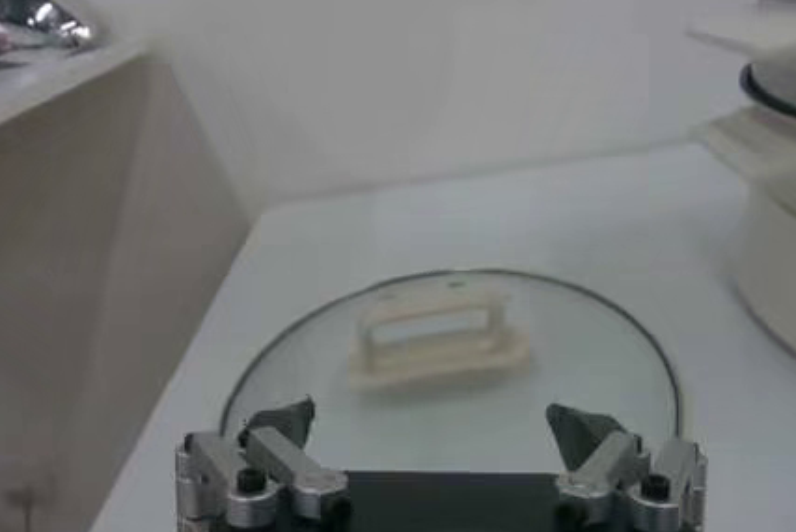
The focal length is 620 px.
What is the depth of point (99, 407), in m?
0.877
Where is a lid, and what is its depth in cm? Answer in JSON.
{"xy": [433, 363], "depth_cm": 36.4}
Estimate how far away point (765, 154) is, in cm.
30.8
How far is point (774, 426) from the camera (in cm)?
32.4
